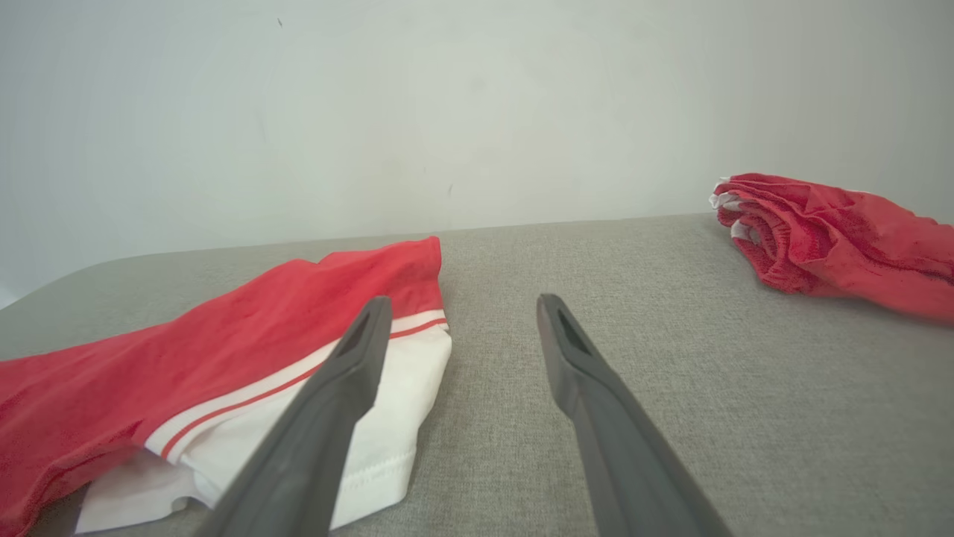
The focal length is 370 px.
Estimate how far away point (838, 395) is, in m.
0.178
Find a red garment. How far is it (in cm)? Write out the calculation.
Position in the image: (829, 241)
Edges: (825, 295), (845, 190)
Apparent size = sqrt((845 - 825)^2 + (295 - 190)^2) = 107 px
Real size ≈ 6.8 cm
Distance from the camera = focal length * real size / apparent size = 370 * 6.8 / 107 = 23.5 cm
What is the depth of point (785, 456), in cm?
15.8
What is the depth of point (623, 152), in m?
0.494
